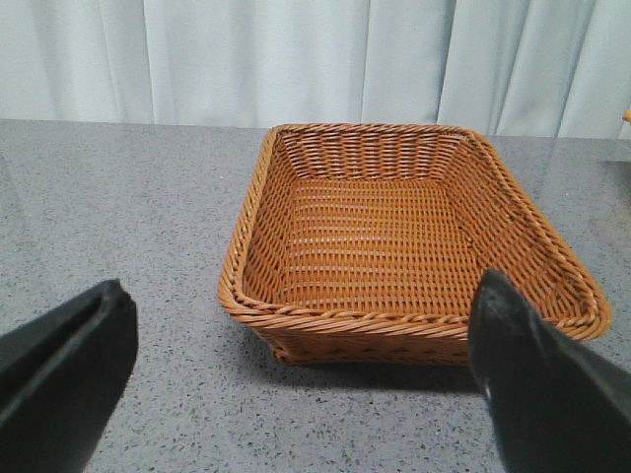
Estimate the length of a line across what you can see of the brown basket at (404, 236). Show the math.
Physical size ≈ 24.2 cm
Edge pixels: (230, 243), (567, 245)
Size in pixels = sqrt((567 - 230)^2 + (245 - 243)^2) = 337 px
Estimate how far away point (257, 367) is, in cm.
32.9
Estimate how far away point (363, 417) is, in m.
0.30
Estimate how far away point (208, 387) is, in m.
0.31
